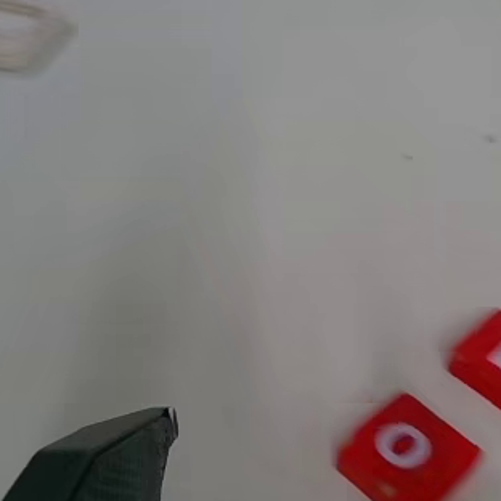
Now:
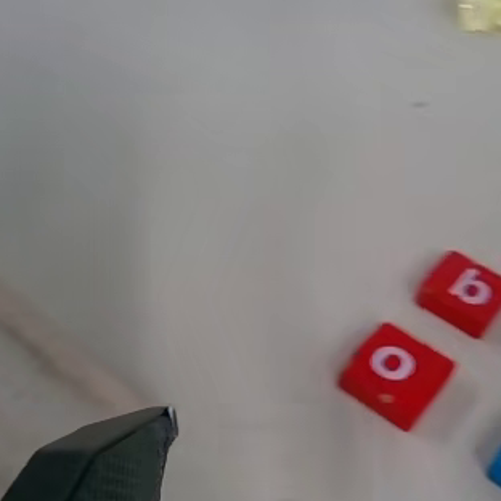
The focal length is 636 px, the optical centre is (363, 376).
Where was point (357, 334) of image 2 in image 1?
[367, 405]
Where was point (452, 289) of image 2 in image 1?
[491, 357]
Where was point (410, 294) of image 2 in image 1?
[440, 359]
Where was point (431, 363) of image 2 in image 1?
[450, 449]
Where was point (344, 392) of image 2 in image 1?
[341, 476]
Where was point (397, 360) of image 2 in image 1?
[409, 442]
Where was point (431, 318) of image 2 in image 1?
[461, 391]
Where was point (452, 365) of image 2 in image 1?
[476, 452]
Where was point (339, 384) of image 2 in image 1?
[336, 466]
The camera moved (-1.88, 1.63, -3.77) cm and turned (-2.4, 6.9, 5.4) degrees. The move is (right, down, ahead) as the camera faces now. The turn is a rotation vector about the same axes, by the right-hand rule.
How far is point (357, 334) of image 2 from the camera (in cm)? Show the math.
Match in image 1: (367, 405)
Lens distortion: small
With the camera's turn undone = (367, 405) rotated by (2.4, -6.9, -5.4) degrees = (292, 382)
Parallax in x = 292 − 357 = -65 px
Pixels from centre = 292 − 363 = -71 px
Depth = (focal length × move right − pixels from centre × move ahead) / parallax = (636 × (-1.88) − (-71) × (-3.77)) / (-65) = (-1195.68 − 267.67) / (-65) = -1463.35 / (-65) = 22.5 cm
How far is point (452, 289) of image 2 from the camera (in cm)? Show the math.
Match in image 1: (491, 357)
Lens distortion: small
With the camera's turn undone = (491, 357) rotated by (2.4, -6.9, -5.4) degrees = (410, 323)
Parallax in x = 410 − 452 = -42 px
Pixels from centre = 410 − 363 = 47 px
Depth = (focal length × move right − pixels from centre × move ahead) / parallax = (636 × (-1.88) − 47 × (-3.77)) / (-42) = (-1195.68 − (-177.19)) / (-42) = -1018.49 / (-42) = 24.2 cm
